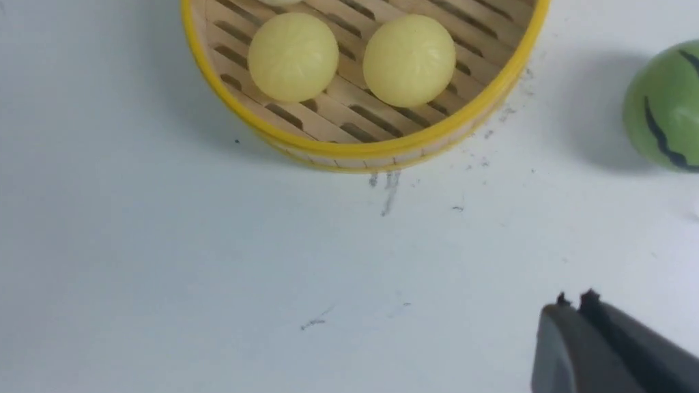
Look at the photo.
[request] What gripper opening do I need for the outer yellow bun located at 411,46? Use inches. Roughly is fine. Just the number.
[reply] 2
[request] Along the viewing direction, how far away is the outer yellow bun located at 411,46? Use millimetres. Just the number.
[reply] 370
